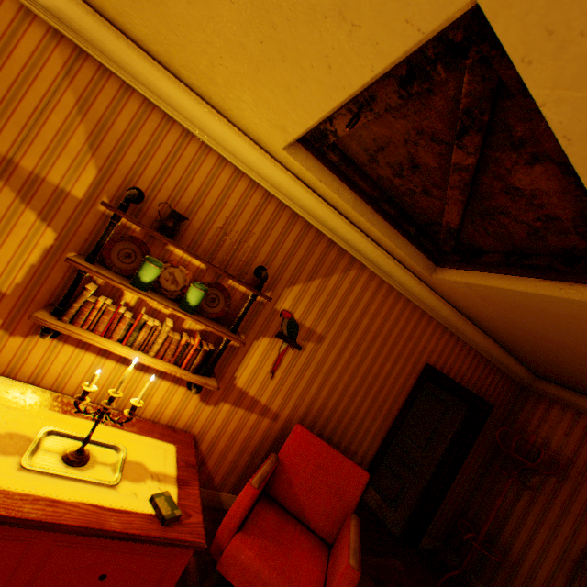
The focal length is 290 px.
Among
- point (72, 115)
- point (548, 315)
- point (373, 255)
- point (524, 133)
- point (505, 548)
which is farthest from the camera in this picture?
point (505, 548)

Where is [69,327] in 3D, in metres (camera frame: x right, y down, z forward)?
(-1.52, 0.23, 1.98)

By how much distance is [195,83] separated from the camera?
2.09 meters

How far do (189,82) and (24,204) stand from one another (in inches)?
57.0

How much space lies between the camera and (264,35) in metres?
1.37

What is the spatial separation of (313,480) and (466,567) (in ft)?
10.3

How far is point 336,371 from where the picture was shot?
3.32 meters

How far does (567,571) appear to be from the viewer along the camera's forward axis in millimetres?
3580

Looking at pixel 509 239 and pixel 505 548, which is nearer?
pixel 509 239

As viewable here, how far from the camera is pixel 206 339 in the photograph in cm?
270

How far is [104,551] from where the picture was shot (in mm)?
1596

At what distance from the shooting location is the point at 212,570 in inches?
86.7

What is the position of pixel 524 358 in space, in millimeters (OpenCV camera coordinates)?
(3230, 905, 4109)

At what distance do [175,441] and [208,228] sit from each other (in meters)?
1.86

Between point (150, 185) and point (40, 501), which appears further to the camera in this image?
point (150, 185)

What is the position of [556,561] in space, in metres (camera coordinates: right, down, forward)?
(3.30, 3.37, 3.69)

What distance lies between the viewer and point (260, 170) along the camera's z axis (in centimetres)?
256

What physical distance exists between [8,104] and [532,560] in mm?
7157

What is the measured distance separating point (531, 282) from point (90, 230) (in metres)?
3.39

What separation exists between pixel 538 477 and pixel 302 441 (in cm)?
380

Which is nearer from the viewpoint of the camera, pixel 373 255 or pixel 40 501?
pixel 40 501

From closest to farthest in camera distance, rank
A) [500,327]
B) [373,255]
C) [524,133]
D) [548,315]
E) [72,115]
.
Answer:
[524,133] → [72,115] → [548,315] → [373,255] → [500,327]

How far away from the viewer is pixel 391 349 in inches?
141
